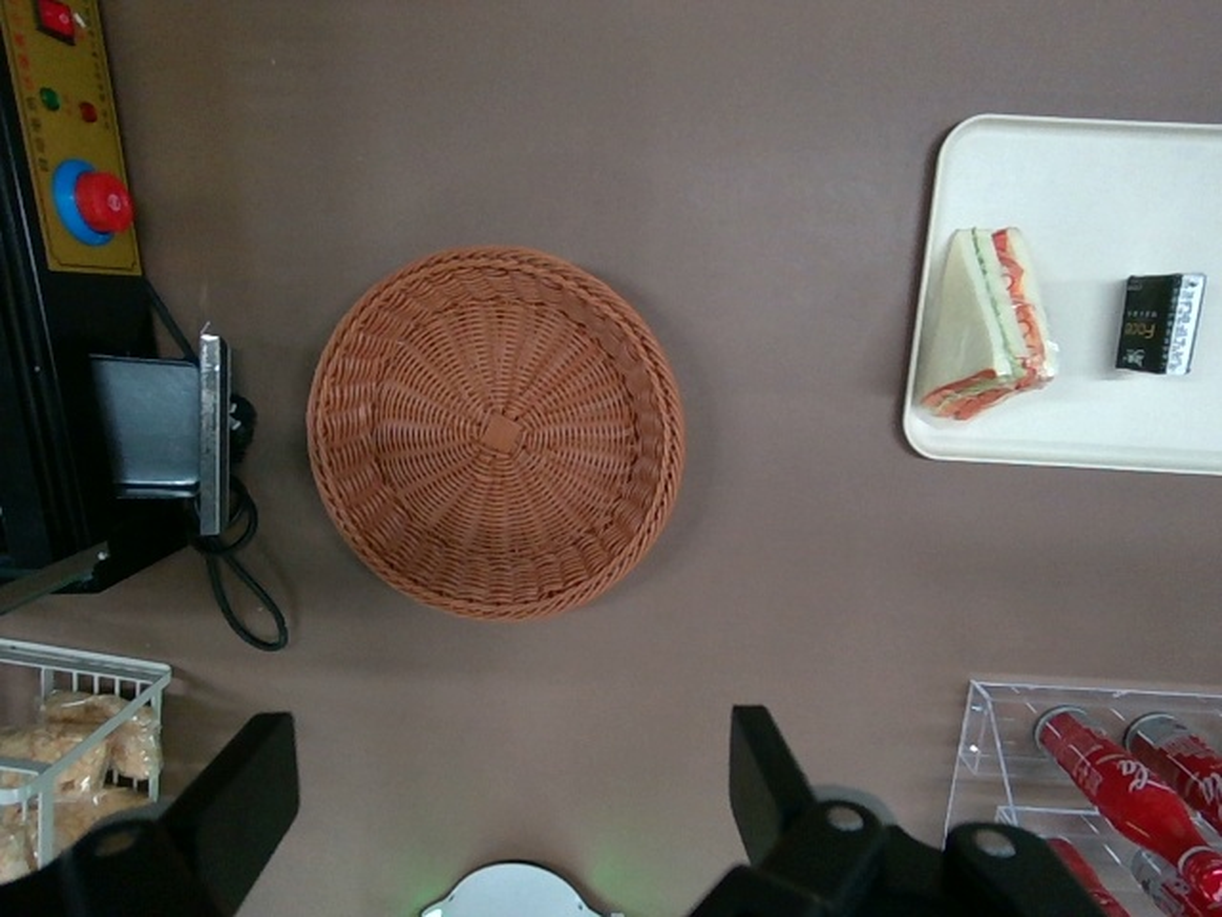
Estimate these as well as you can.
Which of the reddish-brown woven basket @ <499, 415> or the sandwich would throw a shadow covering more area if both stood equally far from a single light?
A: the sandwich B: the reddish-brown woven basket
B
For the sentence 'the reddish-brown woven basket @ <499, 415> is ___ than the sandwich', which word would give a correct statement, smaller or bigger?
A: smaller B: bigger
B
